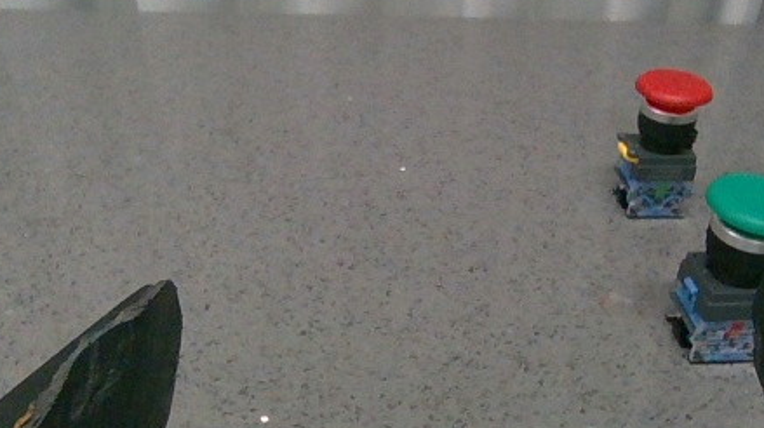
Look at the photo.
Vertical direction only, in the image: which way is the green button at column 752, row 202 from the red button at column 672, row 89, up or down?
Down

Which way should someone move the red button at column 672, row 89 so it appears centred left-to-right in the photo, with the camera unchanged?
Left

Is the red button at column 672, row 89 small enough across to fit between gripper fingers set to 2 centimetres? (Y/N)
N

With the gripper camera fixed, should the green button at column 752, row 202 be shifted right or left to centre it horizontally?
Left

